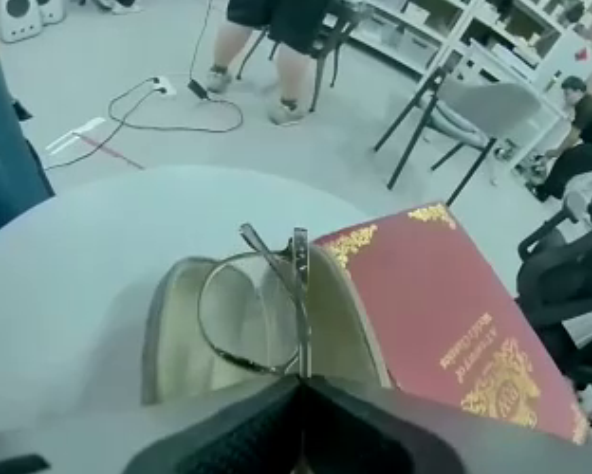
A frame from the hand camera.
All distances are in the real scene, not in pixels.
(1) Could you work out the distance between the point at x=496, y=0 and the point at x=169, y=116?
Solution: Roughly 3.43m.
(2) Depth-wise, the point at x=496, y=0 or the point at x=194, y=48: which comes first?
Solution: It's the point at x=194, y=48.
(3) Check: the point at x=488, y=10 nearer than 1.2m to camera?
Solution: No.
